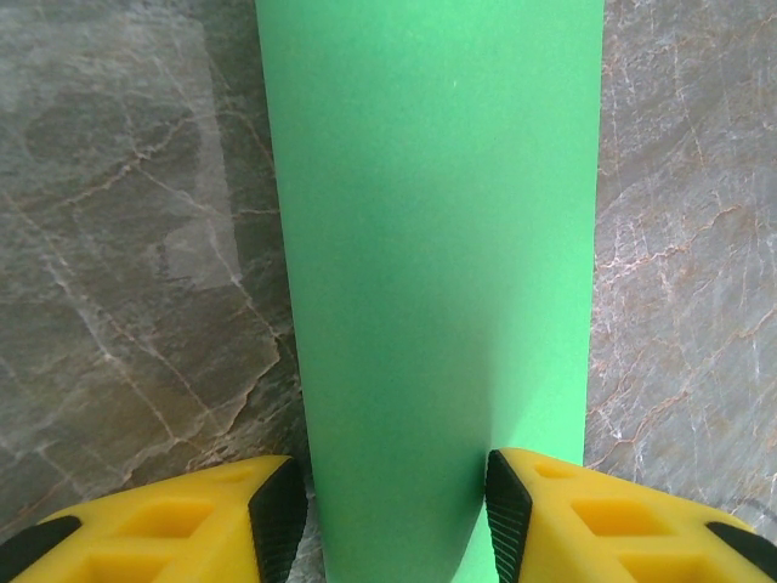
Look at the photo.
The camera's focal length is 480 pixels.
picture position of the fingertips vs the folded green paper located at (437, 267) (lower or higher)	lower
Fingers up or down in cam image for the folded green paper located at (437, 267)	up
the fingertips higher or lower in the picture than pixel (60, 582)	higher
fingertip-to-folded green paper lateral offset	right: 8 millimeters
